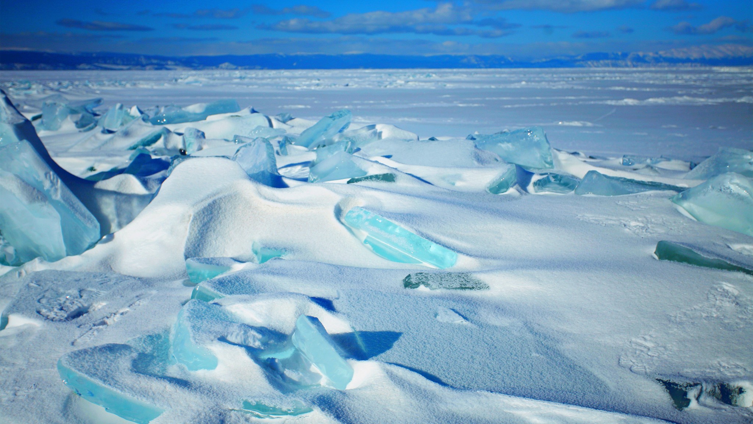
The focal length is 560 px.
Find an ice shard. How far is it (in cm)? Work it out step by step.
Location: (397, 240)
Opposite edges: (342, 218), (452, 265)
Size in pixels = sqrt((452 - 342)^2 + (265 - 218)^2) = 120 px
Real size ≈ 68.0 cm
Distance = focal length * real size / size in pixels = 560 * 68.0 / 120 = 317.3 cm
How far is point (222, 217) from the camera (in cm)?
345.1
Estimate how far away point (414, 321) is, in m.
2.485
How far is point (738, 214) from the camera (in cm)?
346.8
